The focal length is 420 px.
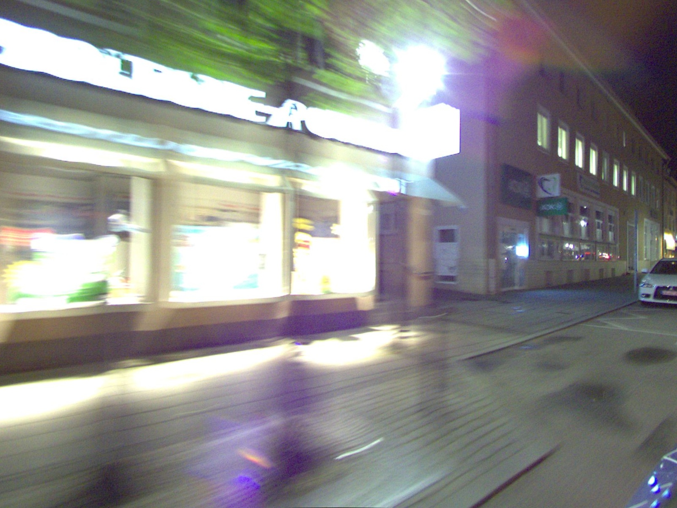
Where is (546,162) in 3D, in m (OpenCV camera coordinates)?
(9.35, -3.95, 18.78)

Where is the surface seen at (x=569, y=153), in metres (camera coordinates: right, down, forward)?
(11.67, -4.87, 21.15)

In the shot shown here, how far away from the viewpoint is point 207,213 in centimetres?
1021

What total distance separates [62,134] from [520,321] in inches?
344

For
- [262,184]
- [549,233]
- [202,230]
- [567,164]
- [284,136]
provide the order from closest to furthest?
[284,136], [262,184], [202,230], [549,233], [567,164]

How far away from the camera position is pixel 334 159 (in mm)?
7928

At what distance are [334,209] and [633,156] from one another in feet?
96.3

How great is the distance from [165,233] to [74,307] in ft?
4.94

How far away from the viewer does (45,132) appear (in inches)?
204

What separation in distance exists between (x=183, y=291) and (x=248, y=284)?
1398 mm

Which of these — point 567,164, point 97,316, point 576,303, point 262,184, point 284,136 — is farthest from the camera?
point 567,164

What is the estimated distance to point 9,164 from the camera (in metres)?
4.95

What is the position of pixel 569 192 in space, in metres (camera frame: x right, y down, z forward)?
(11.67, -2.98, 21.19)

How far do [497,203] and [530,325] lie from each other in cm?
769

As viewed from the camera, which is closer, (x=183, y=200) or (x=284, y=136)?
(x=284, y=136)

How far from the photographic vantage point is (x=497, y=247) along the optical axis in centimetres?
1530

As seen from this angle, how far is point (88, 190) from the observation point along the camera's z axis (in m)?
9.67

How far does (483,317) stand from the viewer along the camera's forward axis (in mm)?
9535

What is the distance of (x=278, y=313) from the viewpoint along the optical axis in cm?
726

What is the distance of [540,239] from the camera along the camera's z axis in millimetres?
18230

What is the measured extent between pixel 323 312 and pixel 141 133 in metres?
4.12

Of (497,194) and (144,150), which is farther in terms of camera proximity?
(497,194)

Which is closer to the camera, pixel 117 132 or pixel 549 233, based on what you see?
pixel 117 132
